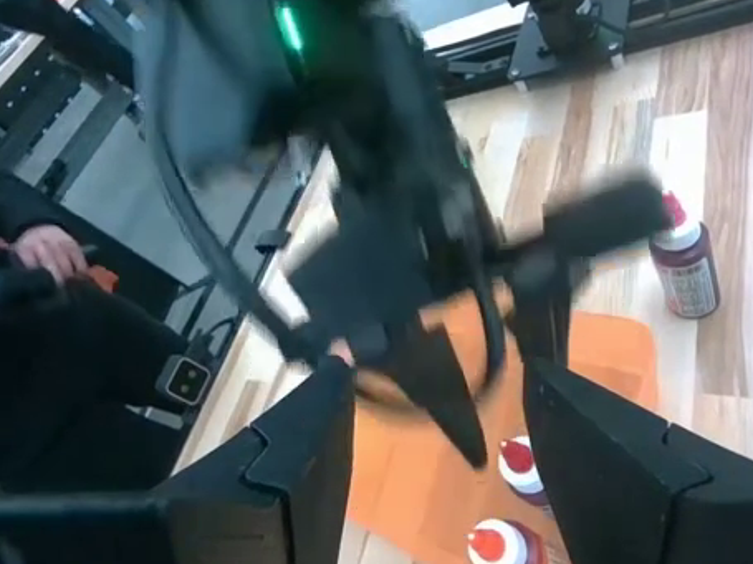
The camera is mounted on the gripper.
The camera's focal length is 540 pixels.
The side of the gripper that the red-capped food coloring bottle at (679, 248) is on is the right.
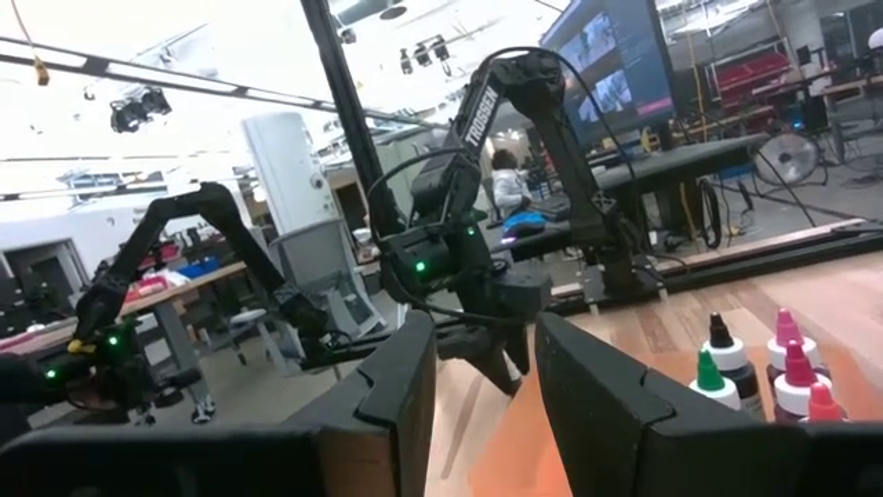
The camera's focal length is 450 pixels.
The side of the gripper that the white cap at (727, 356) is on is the right.
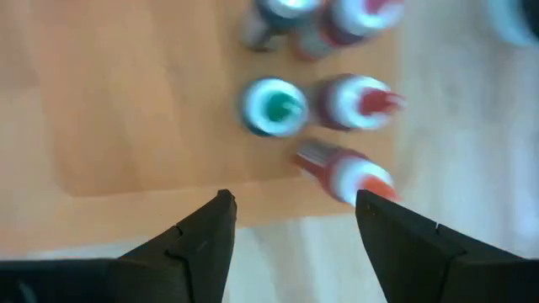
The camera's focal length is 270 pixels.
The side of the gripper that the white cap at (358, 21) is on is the right.
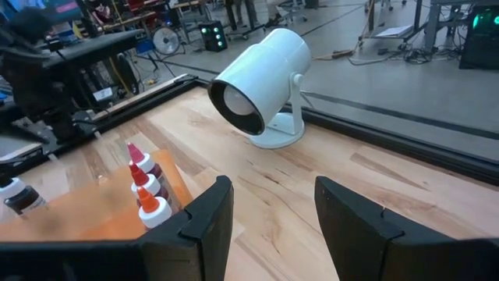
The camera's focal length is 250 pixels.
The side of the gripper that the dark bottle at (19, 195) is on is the left.
